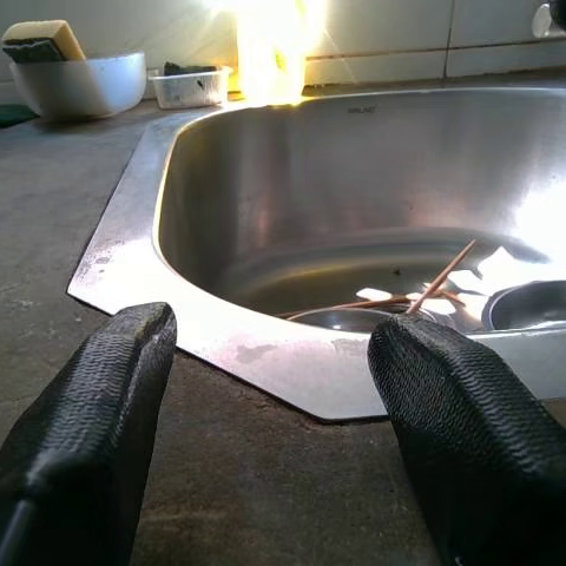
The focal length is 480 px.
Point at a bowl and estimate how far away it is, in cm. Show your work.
Location: (87, 89)
Endpoints: (20, 93), (146, 83)
Size in pixels = √((146 - 20)² + (93 - 83)²) = 126 px
Actual size ≈ 12.5 cm
Depth = focal length × actual size / size in pixels = 480 × 12.5 / 126 = 47.6 cm
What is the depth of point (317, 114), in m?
0.534
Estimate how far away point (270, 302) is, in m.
0.528
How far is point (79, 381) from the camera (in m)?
0.070
